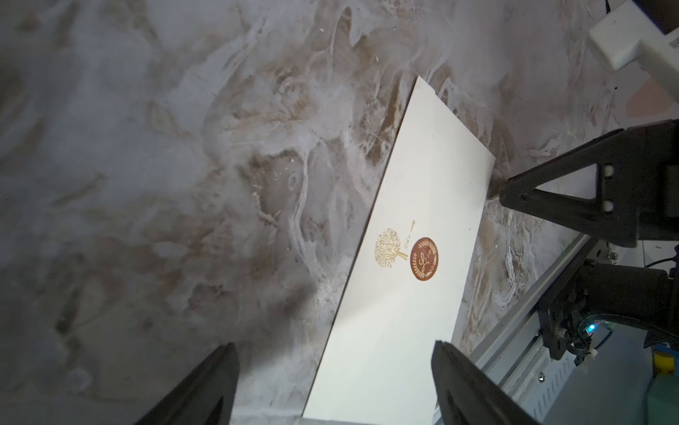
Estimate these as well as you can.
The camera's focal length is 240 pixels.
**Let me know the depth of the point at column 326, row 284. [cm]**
14 cm.

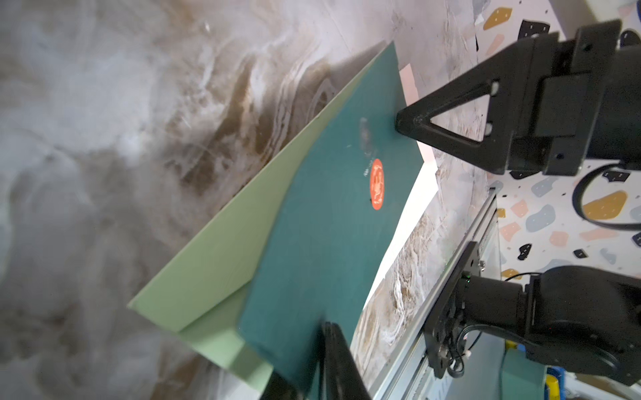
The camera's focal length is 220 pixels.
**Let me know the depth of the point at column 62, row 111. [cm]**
7 cm.

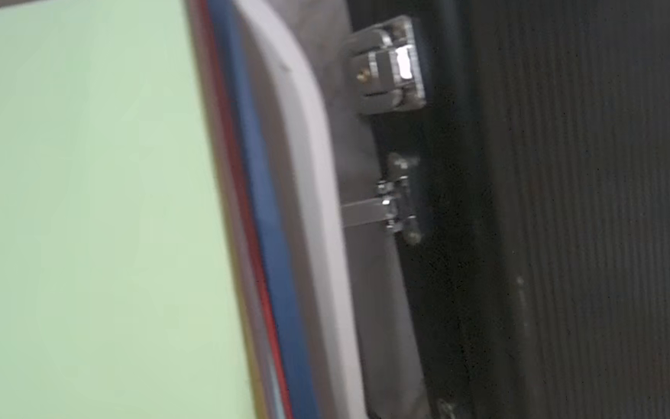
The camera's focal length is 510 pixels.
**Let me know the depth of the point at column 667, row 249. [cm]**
22 cm.

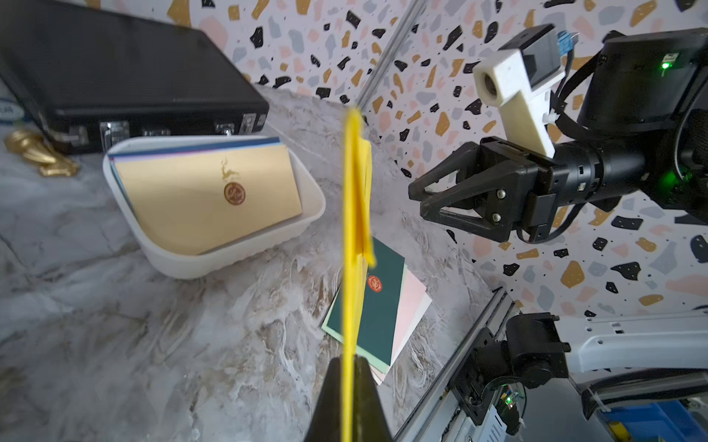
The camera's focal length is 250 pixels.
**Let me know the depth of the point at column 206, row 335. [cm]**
27 cm.

